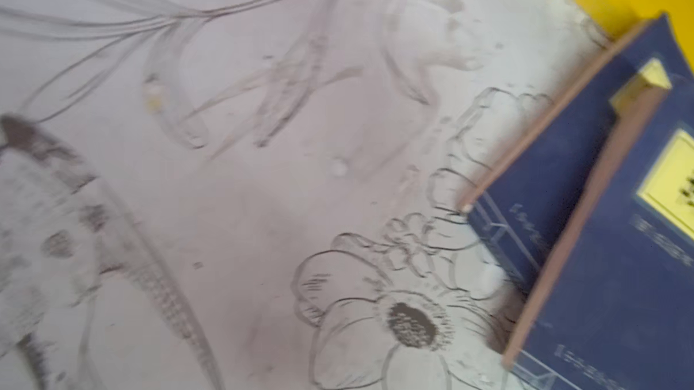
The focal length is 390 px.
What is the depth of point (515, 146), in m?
0.177
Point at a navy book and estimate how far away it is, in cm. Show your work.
Location: (521, 203)
Endpoints: (491, 250), (669, 22)
Size in the image = √((669 − 491)² + (250 − 22)²) = 289 px
Physical size ≈ 13.1 cm
Distance from the camera = focal length × physical size / size in the image = 390 × 13.1 / 289 = 17.7 cm
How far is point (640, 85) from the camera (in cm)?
17.8
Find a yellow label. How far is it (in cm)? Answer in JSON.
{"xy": [689, 188], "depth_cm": 16.2}
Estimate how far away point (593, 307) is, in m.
0.155
